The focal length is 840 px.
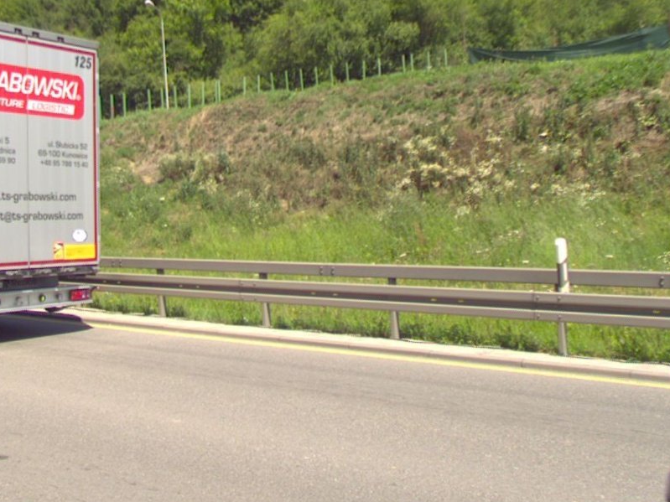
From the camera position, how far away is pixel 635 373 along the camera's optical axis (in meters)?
8.45

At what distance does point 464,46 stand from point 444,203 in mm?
25416

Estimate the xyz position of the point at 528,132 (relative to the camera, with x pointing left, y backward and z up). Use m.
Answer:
(-5.17, -24.10, 3.16)

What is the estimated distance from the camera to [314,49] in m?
42.7

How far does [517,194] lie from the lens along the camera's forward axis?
21.5m

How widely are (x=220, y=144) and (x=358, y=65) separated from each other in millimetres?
18121

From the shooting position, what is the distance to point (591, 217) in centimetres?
1896

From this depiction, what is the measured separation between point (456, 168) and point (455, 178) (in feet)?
2.01

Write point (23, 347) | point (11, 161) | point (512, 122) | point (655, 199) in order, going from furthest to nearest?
point (512, 122), point (655, 199), point (23, 347), point (11, 161)

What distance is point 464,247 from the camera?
62.6 ft

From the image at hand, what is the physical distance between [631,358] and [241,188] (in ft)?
60.0

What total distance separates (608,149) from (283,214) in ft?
28.0

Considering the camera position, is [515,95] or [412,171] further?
[515,95]

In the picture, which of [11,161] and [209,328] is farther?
[209,328]

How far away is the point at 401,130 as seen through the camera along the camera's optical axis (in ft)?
86.1

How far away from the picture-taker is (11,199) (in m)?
8.59

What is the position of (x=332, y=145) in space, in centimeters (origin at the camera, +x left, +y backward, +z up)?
(12, -2632, 320)

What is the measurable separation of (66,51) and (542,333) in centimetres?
641

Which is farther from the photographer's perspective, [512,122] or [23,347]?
[512,122]

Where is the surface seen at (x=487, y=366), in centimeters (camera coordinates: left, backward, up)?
(-149, -890, -112)

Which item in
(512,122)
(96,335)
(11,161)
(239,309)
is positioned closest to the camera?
(11,161)

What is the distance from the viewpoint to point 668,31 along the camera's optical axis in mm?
42168

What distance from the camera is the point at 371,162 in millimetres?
24783
